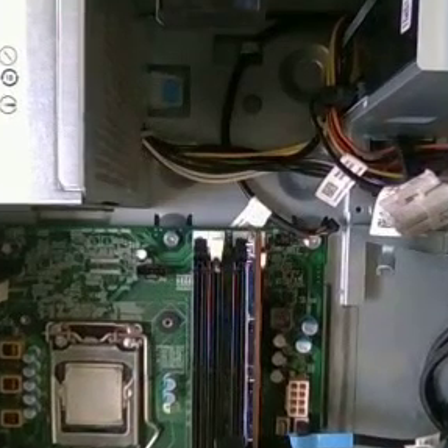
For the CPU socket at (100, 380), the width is 5.0 centimetres.
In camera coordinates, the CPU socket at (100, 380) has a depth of 32.0 centimetres.
